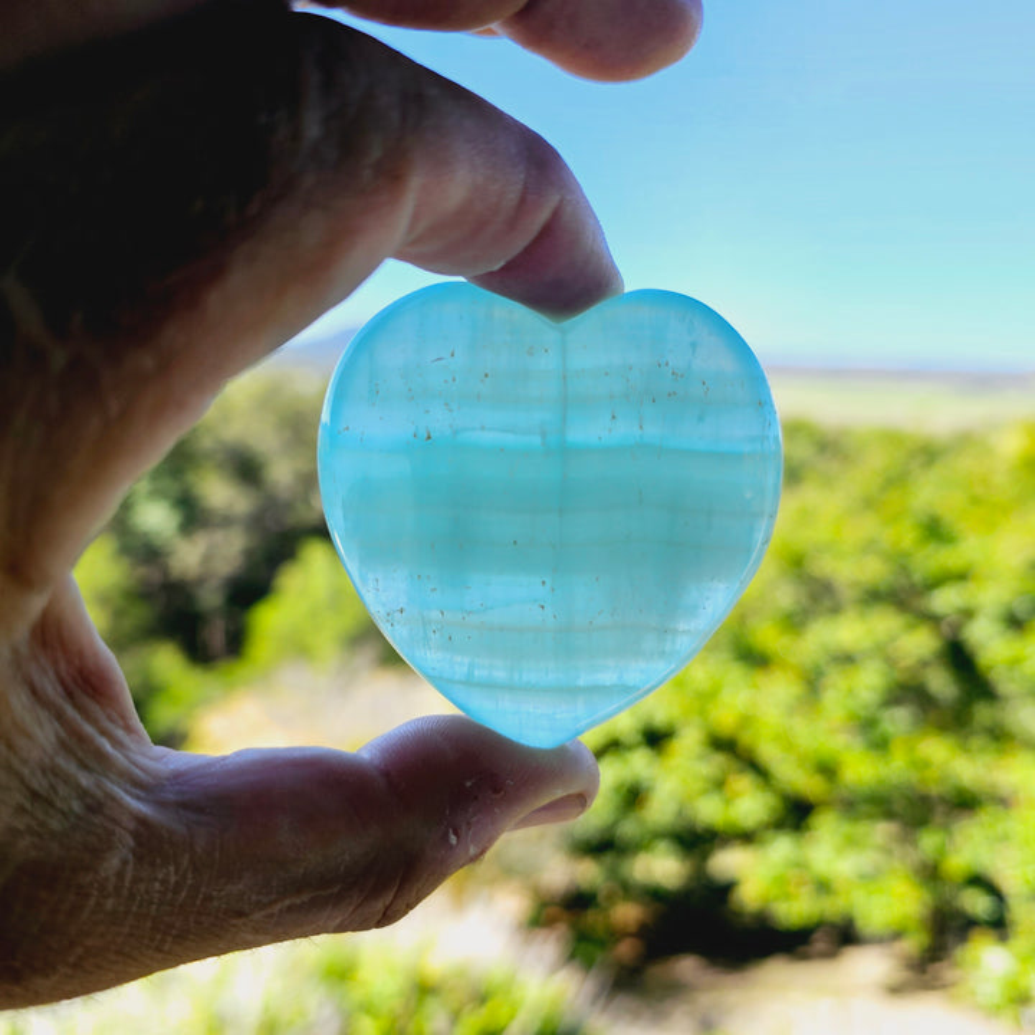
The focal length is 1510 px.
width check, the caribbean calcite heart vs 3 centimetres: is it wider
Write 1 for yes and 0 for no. 1
